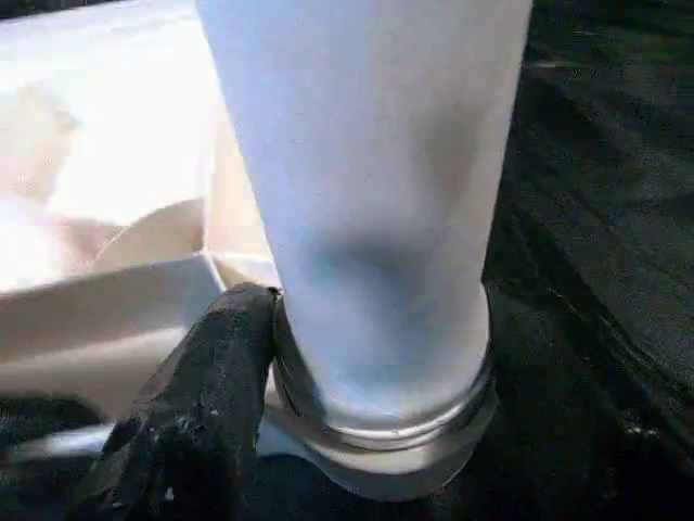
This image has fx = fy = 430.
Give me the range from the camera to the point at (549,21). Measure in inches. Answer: 11.0in.
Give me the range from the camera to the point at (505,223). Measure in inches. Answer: 6.5in.
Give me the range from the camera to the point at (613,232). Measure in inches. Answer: 6.1in.
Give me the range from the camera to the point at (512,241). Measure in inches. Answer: 6.3in.
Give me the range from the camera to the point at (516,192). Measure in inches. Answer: 6.9in.
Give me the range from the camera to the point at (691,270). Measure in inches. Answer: 5.4in.
